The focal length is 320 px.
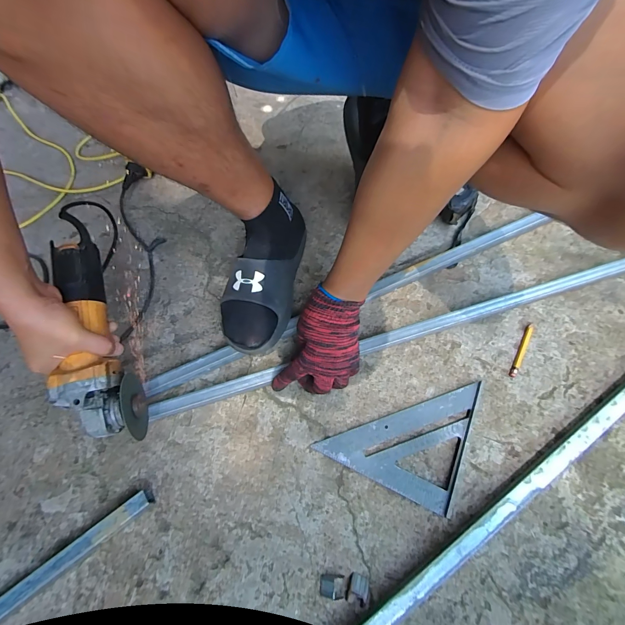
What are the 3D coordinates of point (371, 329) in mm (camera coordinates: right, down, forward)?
(93, 27, 510)

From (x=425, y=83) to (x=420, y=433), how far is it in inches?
15.24

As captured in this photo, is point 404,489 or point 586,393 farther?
point 586,393

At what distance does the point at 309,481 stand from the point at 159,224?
1.786 feet

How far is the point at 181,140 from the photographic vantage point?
0.942ft

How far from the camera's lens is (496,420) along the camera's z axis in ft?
1.431

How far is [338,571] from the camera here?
14.46 inches

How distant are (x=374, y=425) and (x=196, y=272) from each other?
0.400 metres

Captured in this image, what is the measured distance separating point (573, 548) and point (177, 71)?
0.607 meters

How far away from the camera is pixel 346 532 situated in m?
0.385

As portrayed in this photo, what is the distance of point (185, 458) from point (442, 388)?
36.8 cm

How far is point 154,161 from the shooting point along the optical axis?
29.8 cm

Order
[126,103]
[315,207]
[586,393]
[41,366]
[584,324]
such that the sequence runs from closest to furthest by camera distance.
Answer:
[126,103]
[41,366]
[586,393]
[584,324]
[315,207]

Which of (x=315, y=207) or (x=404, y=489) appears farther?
(x=315, y=207)

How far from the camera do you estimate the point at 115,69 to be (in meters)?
0.213

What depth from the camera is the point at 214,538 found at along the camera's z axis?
1.283ft

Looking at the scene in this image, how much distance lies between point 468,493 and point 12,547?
0.565 meters

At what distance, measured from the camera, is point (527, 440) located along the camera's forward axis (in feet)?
1.380

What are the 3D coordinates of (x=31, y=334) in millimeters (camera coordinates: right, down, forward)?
(-315, 24, 362)

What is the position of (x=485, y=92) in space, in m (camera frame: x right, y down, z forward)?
(0.108, -0.137, 0.201)

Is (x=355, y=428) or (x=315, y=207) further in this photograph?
(x=315, y=207)

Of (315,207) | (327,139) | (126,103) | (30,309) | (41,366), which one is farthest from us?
(327,139)

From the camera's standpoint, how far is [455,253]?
0.542 meters
